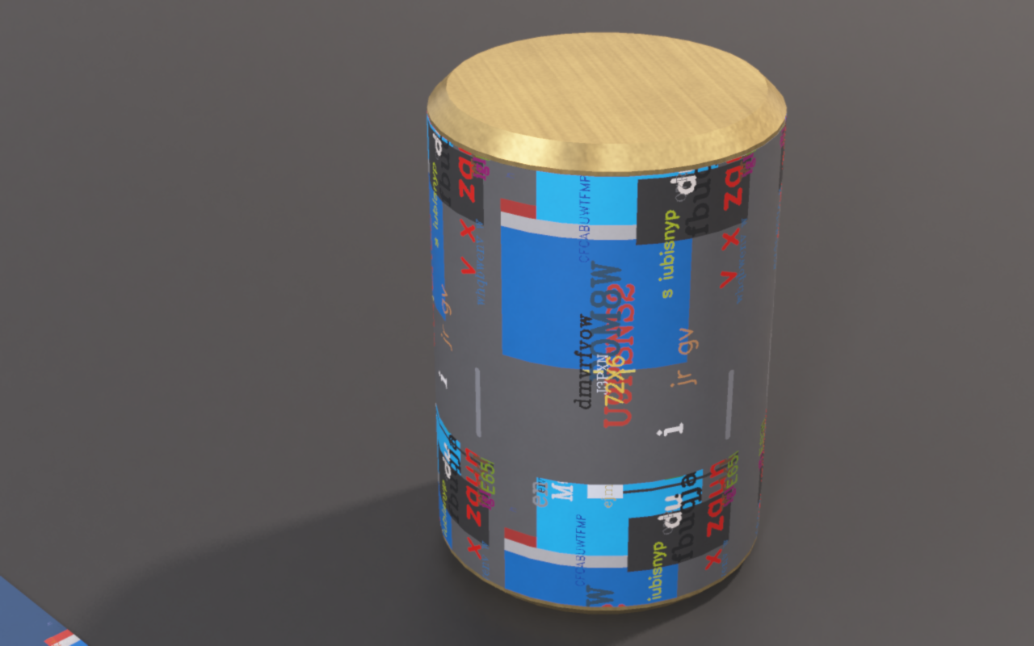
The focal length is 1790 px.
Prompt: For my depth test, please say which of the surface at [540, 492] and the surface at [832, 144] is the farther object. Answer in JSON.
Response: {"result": "surface at [832, 144]"}

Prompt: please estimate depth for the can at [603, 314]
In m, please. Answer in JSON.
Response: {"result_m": 0.352}

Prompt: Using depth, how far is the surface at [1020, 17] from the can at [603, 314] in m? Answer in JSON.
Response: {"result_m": 0.466}

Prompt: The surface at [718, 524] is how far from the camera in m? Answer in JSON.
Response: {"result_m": 0.386}

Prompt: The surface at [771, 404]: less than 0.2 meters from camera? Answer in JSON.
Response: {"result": false}

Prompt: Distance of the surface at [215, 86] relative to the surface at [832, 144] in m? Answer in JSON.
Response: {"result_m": 0.235}

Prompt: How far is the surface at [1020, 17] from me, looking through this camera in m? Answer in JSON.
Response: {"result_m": 0.755}

